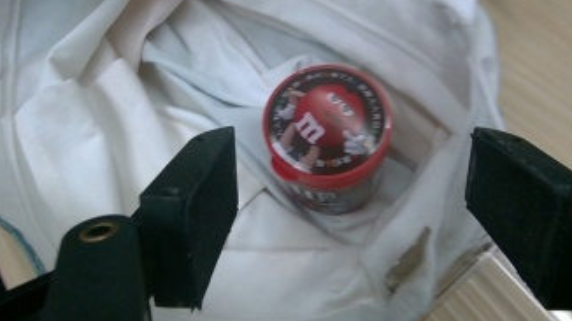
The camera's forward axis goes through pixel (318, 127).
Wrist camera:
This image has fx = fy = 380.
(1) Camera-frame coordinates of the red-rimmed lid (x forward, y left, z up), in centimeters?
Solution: (18.6, -0.5, 0.6)
